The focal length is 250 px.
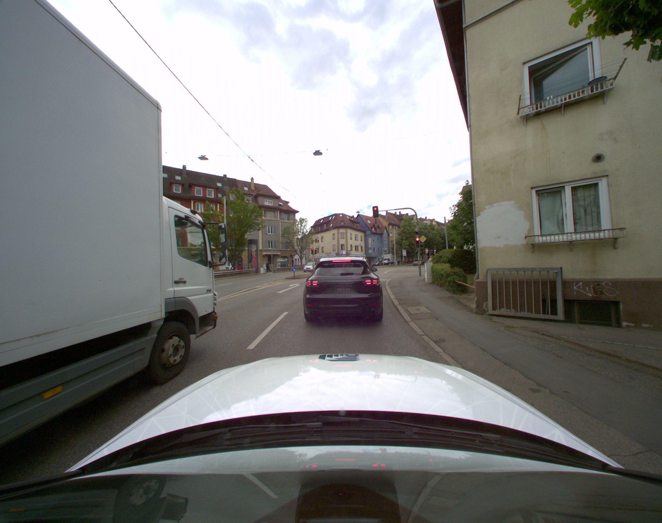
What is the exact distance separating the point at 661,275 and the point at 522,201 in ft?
8.76

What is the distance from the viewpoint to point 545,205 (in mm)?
5773

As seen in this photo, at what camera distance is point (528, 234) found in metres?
5.79

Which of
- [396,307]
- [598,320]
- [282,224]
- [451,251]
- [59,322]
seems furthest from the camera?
[282,224]

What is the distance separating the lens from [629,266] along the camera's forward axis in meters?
4.87

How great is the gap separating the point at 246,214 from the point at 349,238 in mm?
43202

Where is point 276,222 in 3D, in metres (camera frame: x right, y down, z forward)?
(-13.15, -8.37, 55.29)

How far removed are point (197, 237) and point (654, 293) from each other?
8.33 metres

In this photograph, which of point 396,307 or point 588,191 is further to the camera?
point 396,307

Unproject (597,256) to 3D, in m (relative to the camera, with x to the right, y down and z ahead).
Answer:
(5.44, -0.07, 5.15)

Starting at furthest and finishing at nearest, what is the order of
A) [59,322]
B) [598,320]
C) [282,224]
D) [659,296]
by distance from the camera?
[282,224]
[598,320]
[659,296]
[59,322]

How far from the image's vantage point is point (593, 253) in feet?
17.0

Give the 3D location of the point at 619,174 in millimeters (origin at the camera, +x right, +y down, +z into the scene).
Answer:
(5721, -1696, 4996)

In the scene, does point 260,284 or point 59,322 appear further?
point 260,284

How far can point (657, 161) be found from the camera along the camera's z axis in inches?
185

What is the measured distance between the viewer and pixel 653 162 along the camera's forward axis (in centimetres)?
473

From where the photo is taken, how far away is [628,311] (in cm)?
482

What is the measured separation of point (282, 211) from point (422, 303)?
53.1 metres

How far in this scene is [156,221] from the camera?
3116mm

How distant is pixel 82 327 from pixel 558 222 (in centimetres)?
802

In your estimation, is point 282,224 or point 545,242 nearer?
point 545,242

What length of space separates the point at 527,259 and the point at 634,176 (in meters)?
2.32

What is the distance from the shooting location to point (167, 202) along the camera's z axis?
3.46 meters
